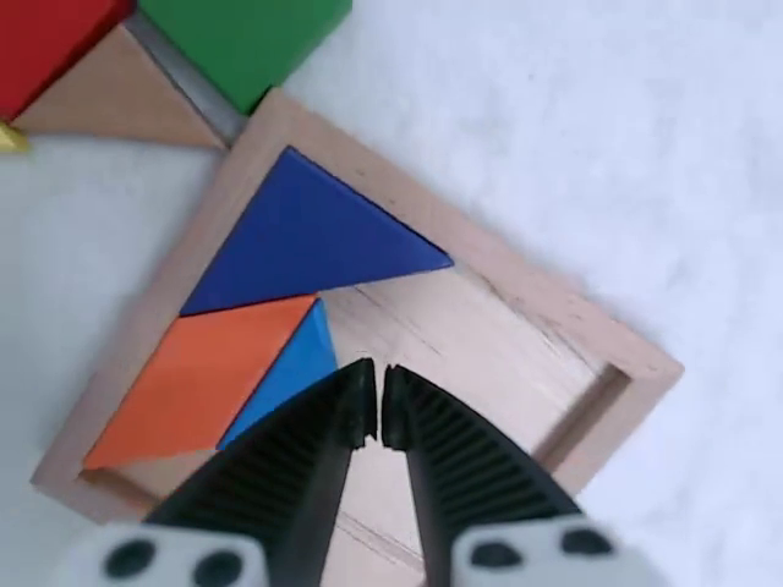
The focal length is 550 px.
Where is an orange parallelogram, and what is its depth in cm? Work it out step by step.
Location: (202, 373)
Edge pixels: (156, 352), (240, 409)
Apparent span = sqrt((240 - 156)**2 + (409 - 352)**2) = 102 px
Physical span ~ 2.4 cm
Depth = focal length * physical span / apparent span = 550 * 2.4 / 102 = 12.9 cm
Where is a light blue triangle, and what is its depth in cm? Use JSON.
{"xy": [288, 373], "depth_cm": 13.7}
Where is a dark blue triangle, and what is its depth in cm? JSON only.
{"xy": [312, 232], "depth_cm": 12.3}
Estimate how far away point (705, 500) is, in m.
0.16
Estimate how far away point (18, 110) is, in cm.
12.0
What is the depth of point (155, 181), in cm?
12.5
